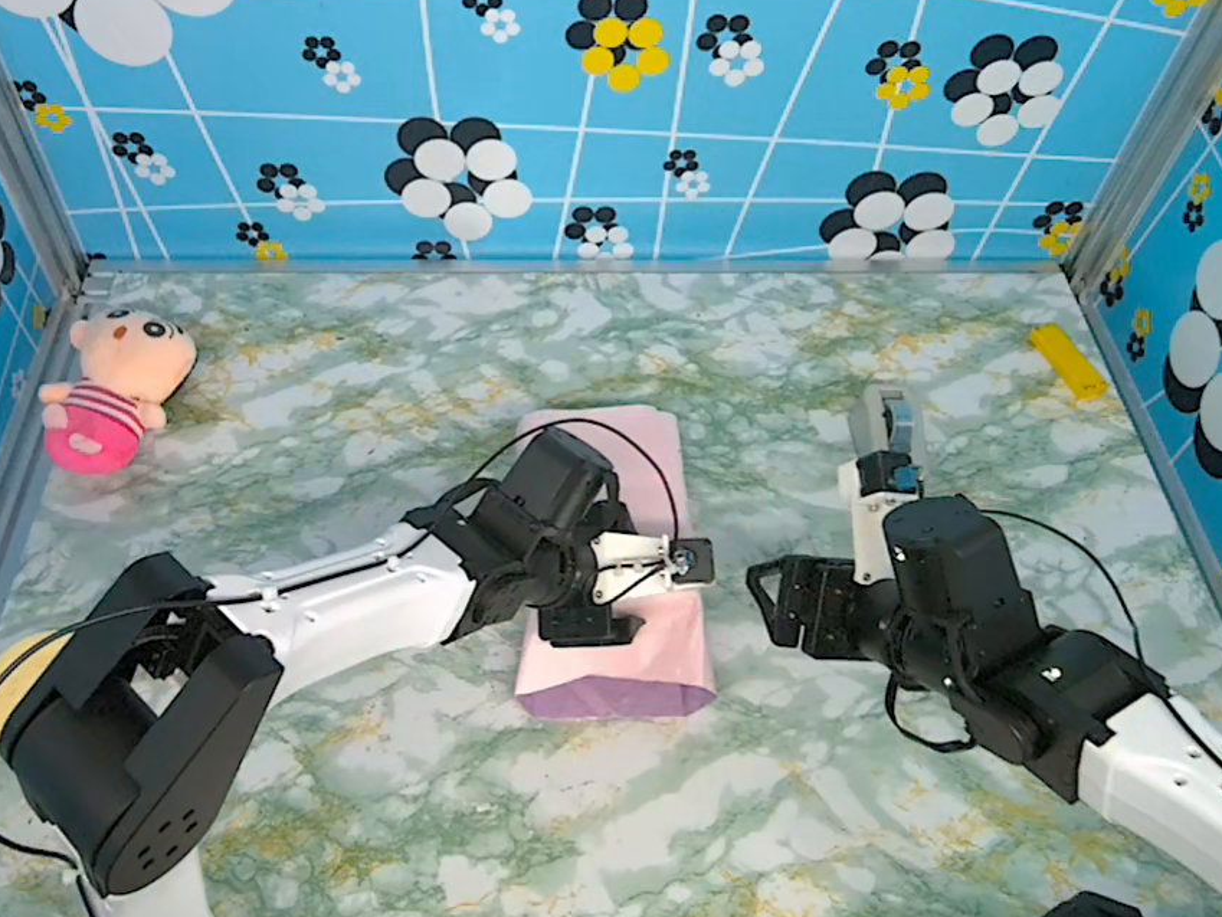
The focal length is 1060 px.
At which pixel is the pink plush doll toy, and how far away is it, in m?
(130, 364), 1.056 m
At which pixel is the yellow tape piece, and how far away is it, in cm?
(1078, 372), 111.6 cm
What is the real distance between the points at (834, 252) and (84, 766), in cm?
102.1
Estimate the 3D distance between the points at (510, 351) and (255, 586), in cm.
64.7
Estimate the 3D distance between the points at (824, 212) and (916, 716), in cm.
57.6
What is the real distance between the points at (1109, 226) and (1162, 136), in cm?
13.8
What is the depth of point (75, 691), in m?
0.489
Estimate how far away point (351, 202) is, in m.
1.211
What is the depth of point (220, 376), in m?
1.132
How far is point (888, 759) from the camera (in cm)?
87.5
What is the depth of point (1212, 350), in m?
1.038
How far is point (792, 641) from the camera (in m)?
0.753
